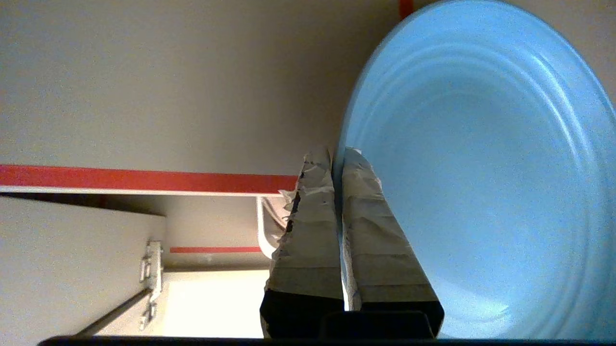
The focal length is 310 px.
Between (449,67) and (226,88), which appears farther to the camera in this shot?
(449,67)

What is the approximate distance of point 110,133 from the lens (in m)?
0.143

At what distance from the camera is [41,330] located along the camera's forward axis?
198 millimetres

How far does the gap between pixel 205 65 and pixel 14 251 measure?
14.8 cm

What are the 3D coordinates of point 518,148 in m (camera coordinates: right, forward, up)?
(0.131, 0.194, 0.017)

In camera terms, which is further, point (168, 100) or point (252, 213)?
point (252, 213)

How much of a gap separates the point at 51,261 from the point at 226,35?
0.189 meters

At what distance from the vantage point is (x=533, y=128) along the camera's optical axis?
0.642 ft

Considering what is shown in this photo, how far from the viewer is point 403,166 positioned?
0.579 feet

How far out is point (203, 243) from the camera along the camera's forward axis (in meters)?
0.527

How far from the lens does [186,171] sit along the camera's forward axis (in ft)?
0.491

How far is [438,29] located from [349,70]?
53mm

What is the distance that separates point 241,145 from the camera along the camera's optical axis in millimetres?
157

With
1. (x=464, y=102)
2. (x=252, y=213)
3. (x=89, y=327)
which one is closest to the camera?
(x=464, y=102)

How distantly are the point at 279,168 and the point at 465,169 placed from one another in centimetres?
11.1

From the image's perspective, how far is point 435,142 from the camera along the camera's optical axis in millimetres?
185

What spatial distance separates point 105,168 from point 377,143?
13.4cm

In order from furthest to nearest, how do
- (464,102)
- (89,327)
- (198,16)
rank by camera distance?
(89,327) → (464,102) → (198,16)

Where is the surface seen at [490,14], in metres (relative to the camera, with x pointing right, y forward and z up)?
(0.100, 0.172, 0.090)

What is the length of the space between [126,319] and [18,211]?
0.217 metres

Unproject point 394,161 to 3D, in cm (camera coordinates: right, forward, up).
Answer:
(4.8, 17.5, 0.8)

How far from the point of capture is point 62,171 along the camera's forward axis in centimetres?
13.7

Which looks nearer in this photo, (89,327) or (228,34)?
(228,34)
